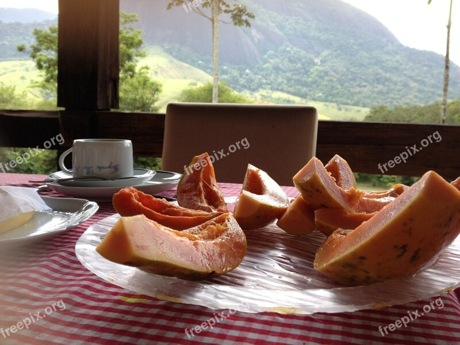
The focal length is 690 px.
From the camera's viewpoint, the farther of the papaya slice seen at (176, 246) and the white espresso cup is the white espresso cup.
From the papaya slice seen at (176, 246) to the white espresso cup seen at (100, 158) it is 41.9 centimeters.
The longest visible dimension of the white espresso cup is 10.8 centimeters.
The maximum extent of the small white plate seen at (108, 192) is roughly 18.5 centimeters.
